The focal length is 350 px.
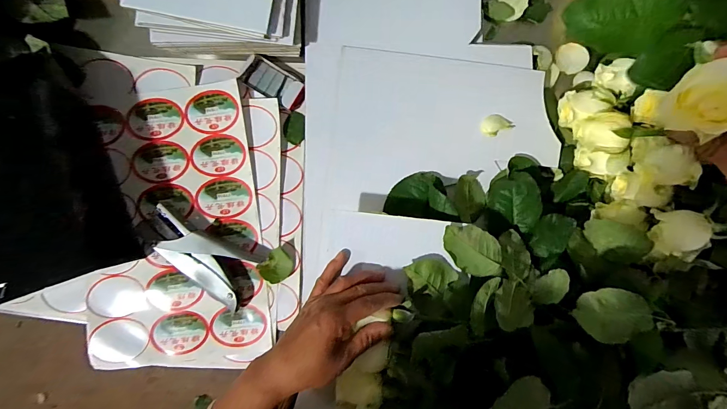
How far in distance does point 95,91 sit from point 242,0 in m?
0.27

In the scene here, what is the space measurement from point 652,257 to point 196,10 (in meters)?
0.66

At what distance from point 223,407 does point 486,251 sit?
0.964 ft

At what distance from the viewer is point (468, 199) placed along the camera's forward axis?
0.42 meters

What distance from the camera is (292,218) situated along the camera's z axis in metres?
0.44

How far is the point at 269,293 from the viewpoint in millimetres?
436

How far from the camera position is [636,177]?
37.7 cm

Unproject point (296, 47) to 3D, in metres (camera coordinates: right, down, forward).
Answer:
(-0.079, -0.185, 0.411)

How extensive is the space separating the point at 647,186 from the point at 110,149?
2.008 ft

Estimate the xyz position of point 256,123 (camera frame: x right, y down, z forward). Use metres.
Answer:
(-0.133, -0.100, 0.433)

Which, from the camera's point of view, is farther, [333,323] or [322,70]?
[322,70]

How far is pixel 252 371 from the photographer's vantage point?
324 millimetres

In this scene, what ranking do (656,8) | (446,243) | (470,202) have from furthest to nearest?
(470,202) > (446,243) > (656,8)

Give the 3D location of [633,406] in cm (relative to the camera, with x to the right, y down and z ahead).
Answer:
(24.3, 18.2, 31.4)

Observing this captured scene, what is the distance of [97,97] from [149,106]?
0.332ft

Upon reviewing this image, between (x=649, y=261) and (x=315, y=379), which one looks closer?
(x=315, y=379)

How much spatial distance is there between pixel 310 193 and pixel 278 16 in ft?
0.66

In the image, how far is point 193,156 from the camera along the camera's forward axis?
43.4cm

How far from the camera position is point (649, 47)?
27.1cm

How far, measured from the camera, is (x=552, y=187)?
424 millimetres

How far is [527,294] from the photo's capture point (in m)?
0.37

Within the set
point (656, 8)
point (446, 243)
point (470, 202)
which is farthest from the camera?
point (470, 202)

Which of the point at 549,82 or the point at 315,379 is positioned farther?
the point at 549,82
